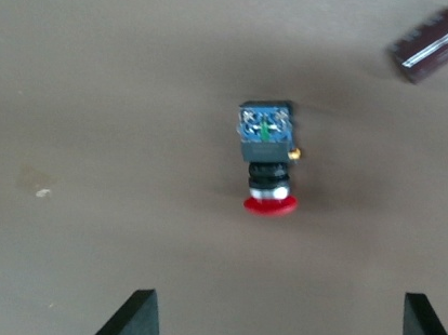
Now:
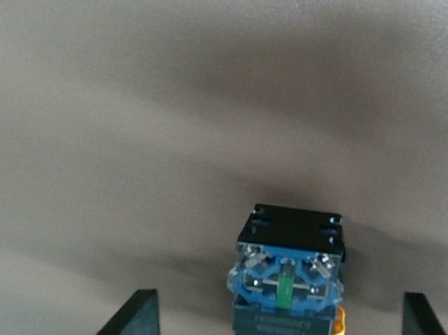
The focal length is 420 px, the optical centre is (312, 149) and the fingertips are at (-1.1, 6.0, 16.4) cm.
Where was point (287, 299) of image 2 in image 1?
[266, 134]
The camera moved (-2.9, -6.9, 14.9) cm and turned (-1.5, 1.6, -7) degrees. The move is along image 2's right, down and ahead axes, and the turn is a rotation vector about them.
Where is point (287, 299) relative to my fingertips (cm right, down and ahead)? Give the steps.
In image 1: (266, 134)
Lens distortion: small
Corrected for the turn = (266, 134) rotated by (1.5, -1.6, 7) degrees = (257, 117)
Parallax in y = 117 − 299 = -182 px
Pixels from centre = 117 − 149 = -32 px
Depth = (focal length × move down − pixels from centre × move ahead) / parallax = (420 × (-6.9) − (-32) × 14.9) / (-182) = (-2898 − (-476.8)) / (-182) = -2421.2 / (-182) = 13.3 cm
Right of the camera = (x − centre x) × depth / focal length = (287 − 312) × 13.3 / 420 = -0.8 cm
Down from the camera = (y − centre y) × depth / focal length = (299 − 149) × 13.3 / 420 = 4.8 cm
From the fingertips = (right, down, depth) − fingertips = (-0.8, 4.8, 13.3) − (-1.1, 6.0, 16.4) = (0.3, -1.2, -3.1) cm
Would closing now pinch that exact spot? maybe
